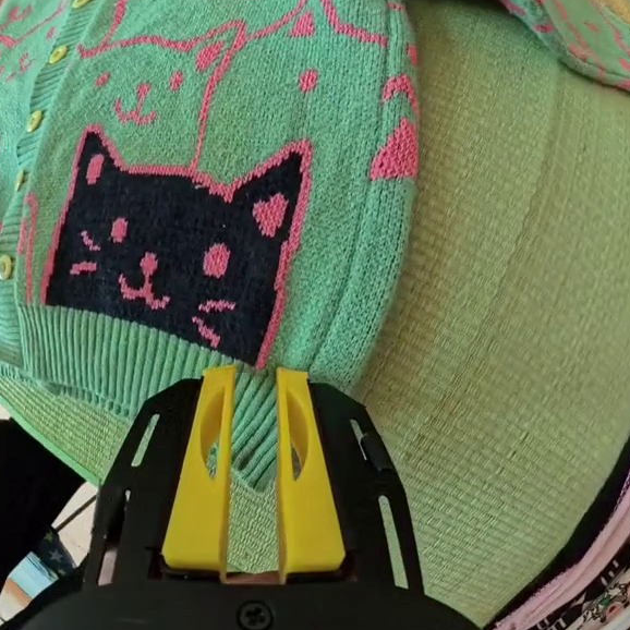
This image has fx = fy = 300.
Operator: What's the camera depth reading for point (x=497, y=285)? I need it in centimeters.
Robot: Roughly 20.4 cm
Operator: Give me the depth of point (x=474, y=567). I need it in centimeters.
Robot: Roughly 21.7 cm
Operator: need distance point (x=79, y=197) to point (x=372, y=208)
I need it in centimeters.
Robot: Roughly 25.1 cm
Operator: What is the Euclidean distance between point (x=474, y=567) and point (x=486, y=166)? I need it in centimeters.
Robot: Roughly 35.1 cm
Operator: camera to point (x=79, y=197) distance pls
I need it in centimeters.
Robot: Roughly 22.0 cm
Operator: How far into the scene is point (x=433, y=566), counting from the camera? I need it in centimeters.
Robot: Roughly 22.1 cm
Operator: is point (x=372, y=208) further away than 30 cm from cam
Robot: No
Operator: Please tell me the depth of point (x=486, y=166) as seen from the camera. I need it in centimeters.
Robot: Roughly 20.1 cm
